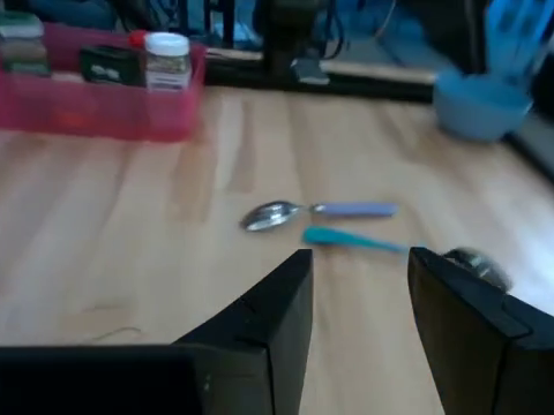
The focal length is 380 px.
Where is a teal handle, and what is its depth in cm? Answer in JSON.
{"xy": [320, 235], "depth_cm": 35.5}
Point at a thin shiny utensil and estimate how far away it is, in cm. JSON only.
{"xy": [271, 213], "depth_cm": 36.9}
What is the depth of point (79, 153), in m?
0.401
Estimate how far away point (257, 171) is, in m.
0.432
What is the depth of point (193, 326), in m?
0.267
